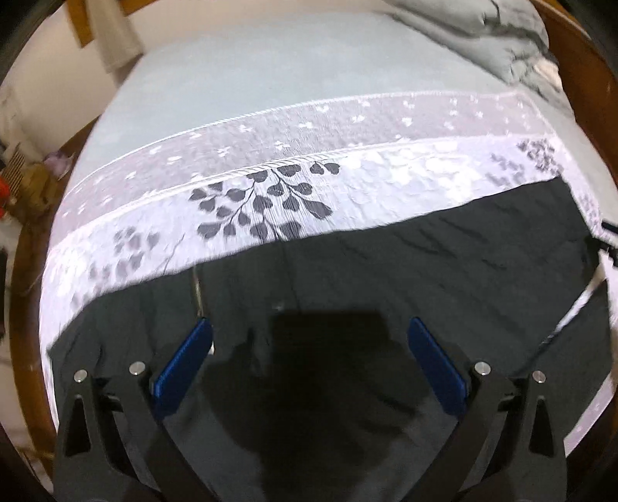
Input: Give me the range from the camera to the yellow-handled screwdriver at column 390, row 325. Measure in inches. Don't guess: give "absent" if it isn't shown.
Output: absent
Input: What's the camera's distance to the white leaf-patterned cloth at column 309, row 186 in inches? Don't guess: give "absent" if it isn't shown.
Output: 10.7
